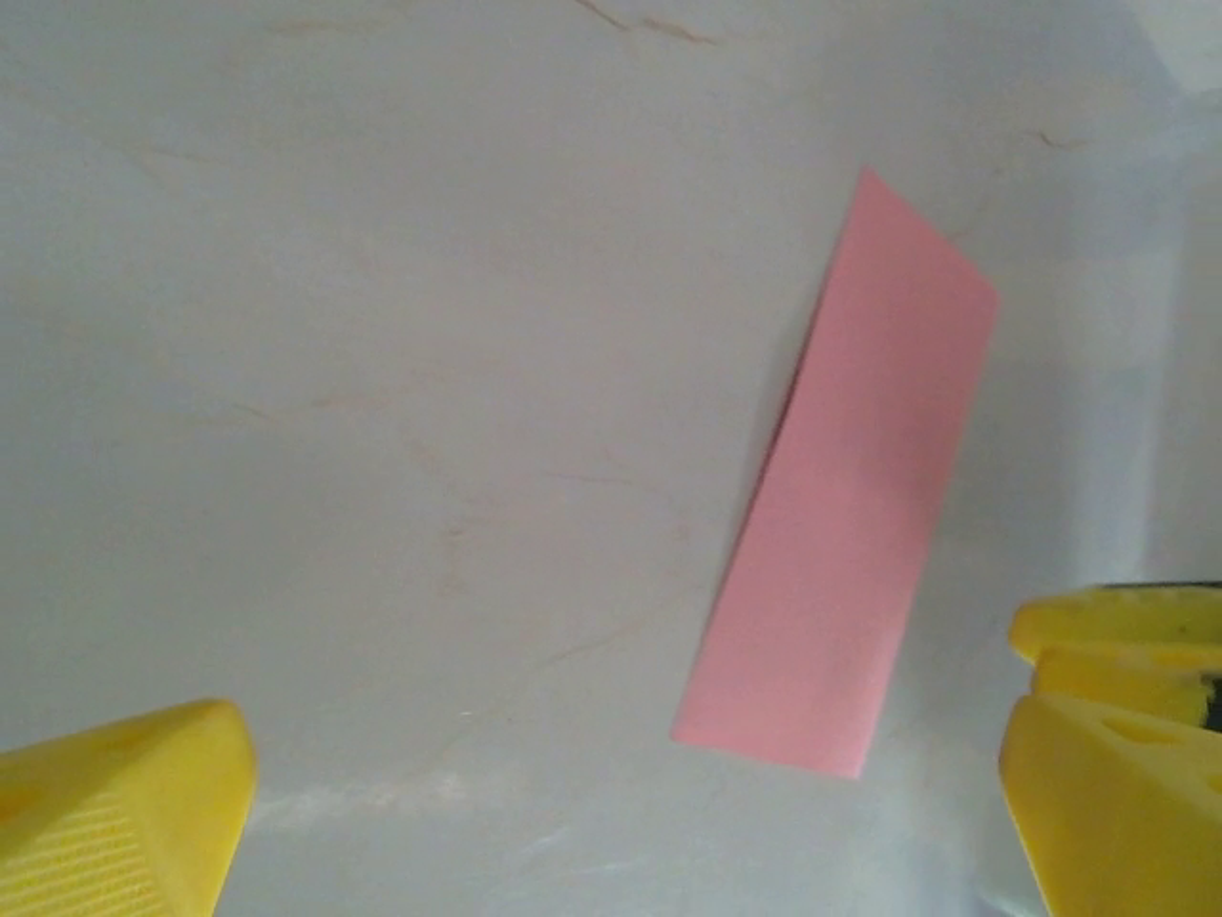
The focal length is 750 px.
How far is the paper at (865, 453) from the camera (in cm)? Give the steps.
Physical size ~ 19.7 cm
Edges: (764, 759), (938, 235)
Apparent size = sqrt((938 - 764)**2 + (759 - 235)**2) = 552 px
Depth = focal length * physical size / apparent size = 750 * 19.7 / 552 = 26.8 cm
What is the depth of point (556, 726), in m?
0.199
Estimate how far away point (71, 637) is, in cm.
13.4
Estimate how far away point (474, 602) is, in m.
0.181
